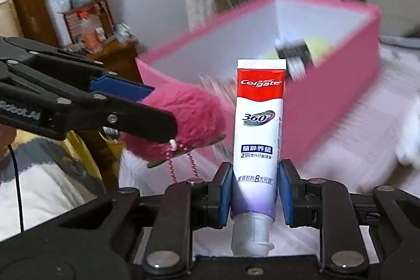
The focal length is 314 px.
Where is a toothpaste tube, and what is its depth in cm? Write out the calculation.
Position in the image: (260, 118)
Opposite edges: (233, 156), (279, 158)
Apparent size = √((279 - 233)² + (158 - 156)²) = 46 px
Actual size ≈ 2.1 cm
Distance = focal length · actual size / apparent size = 314 · 2.1 / 46 = 14.3 cm
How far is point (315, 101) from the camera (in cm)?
33.3
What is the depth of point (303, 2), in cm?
49.9
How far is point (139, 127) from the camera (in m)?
0.164
